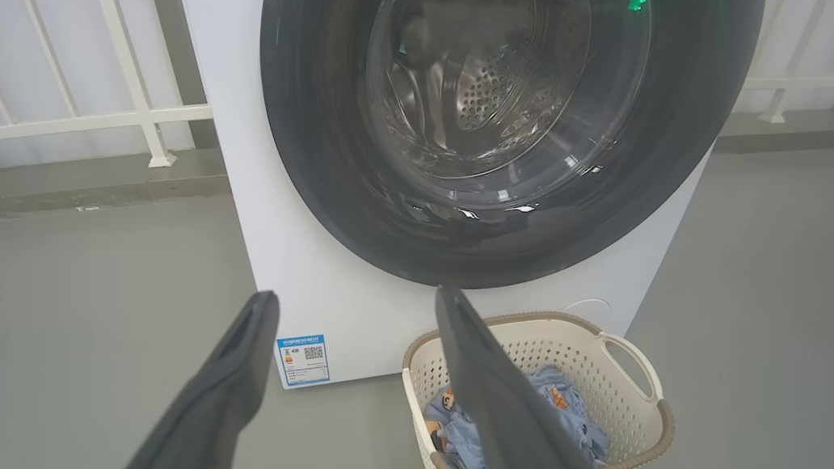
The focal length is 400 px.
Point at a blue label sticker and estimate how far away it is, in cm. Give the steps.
Location: (301, 351)
Edge pixels: (281, 363), (326, 356)
Size in pixels = sqrt((326 - 281)^2 + (363 - 356)^2) = 46 px
True size ≈ 6.4 cm
Distance from the camera = focal length * true size / size in pixels = 400 * 6.4 / 46 = 55.7 cm
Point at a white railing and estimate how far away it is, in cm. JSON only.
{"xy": [147, 116], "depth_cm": 111.0}
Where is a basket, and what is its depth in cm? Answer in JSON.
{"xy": [542, 336], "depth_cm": 58.3}
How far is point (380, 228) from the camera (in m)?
0.438
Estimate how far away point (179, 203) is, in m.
1.184
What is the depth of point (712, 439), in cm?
53.4
